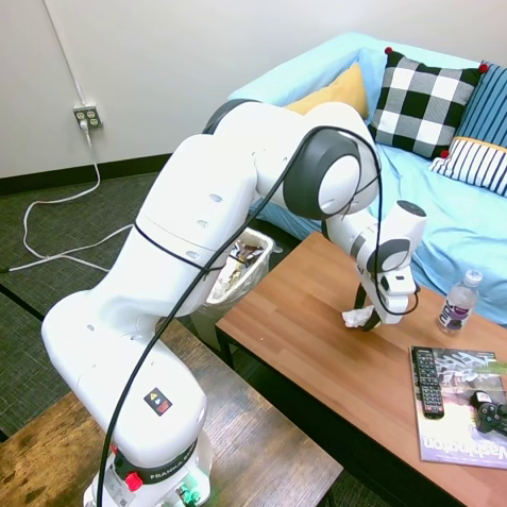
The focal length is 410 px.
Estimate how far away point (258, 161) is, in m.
0.466
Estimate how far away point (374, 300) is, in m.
0.957
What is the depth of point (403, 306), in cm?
89.3
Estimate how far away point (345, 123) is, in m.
0.525
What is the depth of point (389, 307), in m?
0.887
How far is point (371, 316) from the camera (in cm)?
98.5
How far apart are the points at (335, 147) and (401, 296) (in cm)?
54.2
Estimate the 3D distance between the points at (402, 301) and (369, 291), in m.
0.107
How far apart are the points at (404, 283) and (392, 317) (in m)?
0.080
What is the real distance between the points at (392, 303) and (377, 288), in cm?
7.2
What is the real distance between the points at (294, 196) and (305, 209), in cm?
1.9
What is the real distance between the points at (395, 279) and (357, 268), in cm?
16.8
